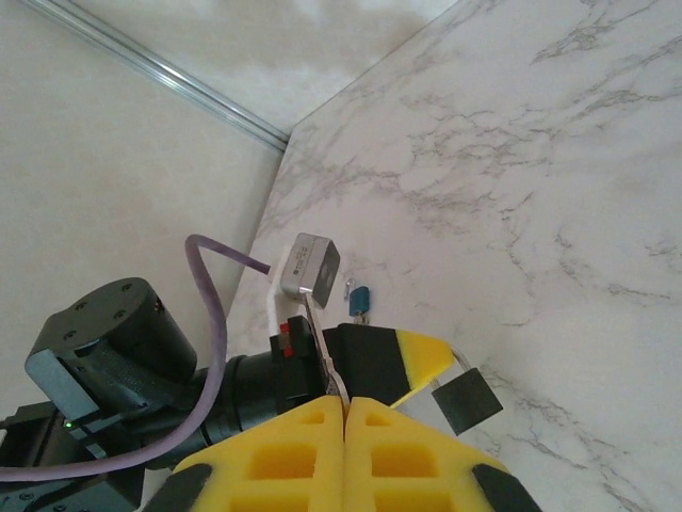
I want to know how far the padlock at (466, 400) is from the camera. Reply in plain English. Measured from the camera, the padlock at (466, 400) is 245 mm away.
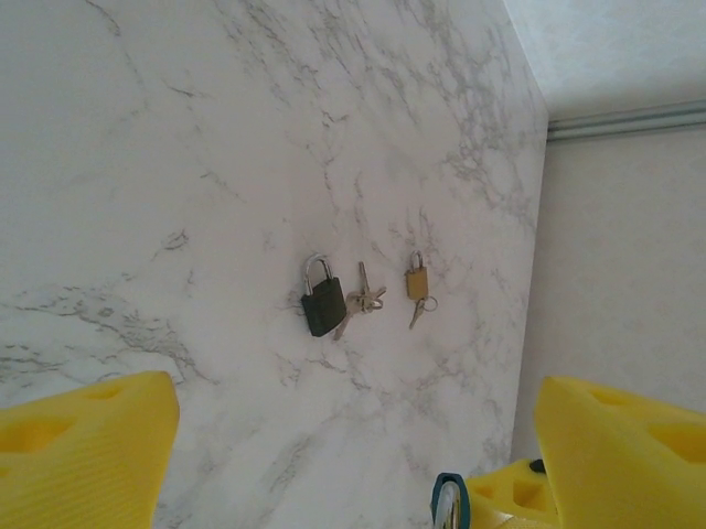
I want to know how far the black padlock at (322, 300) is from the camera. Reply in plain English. Measured from the camera, the black padlock at (322, 300) is 276 mm away.
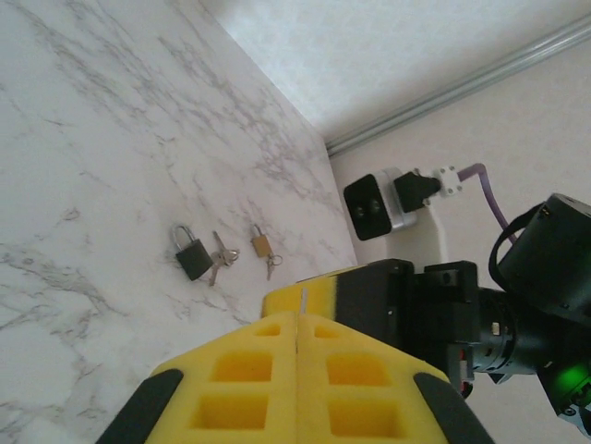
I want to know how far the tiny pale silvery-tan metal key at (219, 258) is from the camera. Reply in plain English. Measured from the camera, the tiny pale silvery-tan metal key at (219, 258) is 371 mm away.
